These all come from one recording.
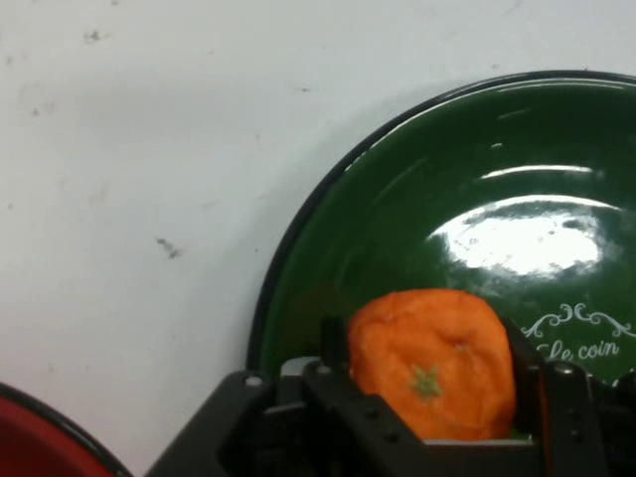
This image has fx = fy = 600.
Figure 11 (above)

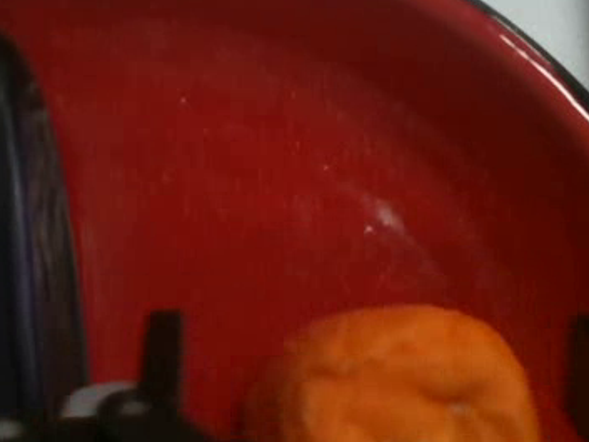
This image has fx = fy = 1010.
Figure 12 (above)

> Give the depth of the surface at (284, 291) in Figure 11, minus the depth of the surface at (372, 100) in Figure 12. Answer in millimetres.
-39
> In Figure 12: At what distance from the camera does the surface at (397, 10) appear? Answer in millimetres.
225
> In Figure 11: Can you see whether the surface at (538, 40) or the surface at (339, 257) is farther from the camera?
surface at (538, 40)
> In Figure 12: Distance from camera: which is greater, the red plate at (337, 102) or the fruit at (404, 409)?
red plate
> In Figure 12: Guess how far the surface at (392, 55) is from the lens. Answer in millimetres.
232
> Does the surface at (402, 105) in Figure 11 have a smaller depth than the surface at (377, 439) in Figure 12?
Nope.
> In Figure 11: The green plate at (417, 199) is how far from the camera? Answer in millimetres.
227
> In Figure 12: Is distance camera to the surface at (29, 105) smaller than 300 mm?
Yep.
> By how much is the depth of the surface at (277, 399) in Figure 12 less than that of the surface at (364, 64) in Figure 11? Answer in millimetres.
34
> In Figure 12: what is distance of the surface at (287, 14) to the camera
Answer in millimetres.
234
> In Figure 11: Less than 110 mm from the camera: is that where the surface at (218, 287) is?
Nope.
